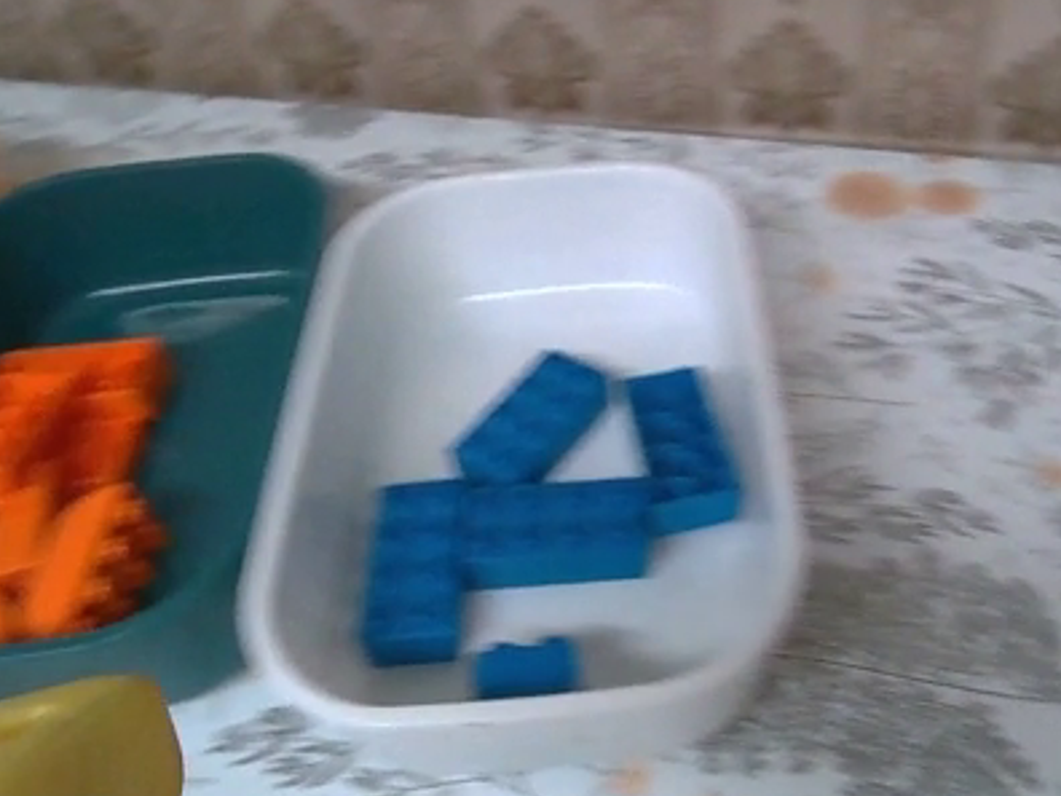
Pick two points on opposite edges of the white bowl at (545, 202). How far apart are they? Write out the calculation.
Actual size ≈ 16.6 cm
Opposite edges: (263, 497), (785, 441)
Size in pixels = √((785 − 263)² + (497 − 441)²) = 525 px
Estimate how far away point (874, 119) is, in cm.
57.5
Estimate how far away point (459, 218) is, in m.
0.451
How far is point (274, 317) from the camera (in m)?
0.481
